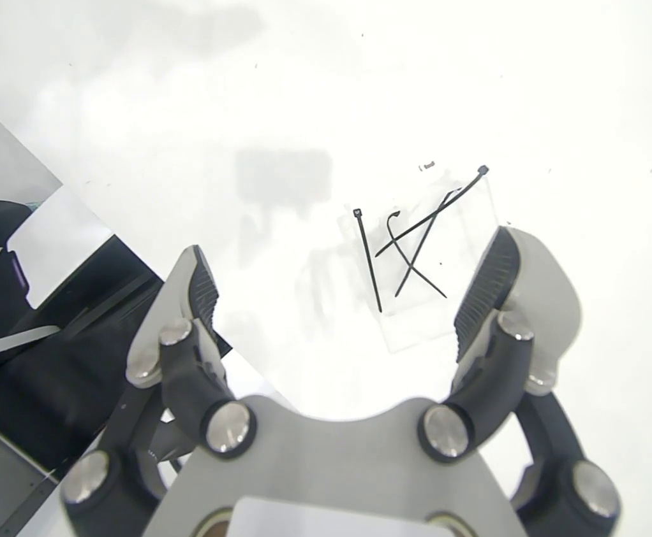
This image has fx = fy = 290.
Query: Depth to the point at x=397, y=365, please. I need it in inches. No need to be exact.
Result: The camera is 10 in from the point at x=397, y=365.
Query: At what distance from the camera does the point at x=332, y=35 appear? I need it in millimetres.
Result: About 172 mm from the camera.
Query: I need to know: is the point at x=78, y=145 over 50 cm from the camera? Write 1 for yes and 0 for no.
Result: 0
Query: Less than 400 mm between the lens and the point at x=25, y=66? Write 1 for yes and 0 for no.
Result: 1
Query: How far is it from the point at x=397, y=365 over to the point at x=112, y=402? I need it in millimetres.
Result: I'd say 574 mm.
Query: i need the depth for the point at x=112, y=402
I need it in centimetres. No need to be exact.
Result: 58 cm from the camera.
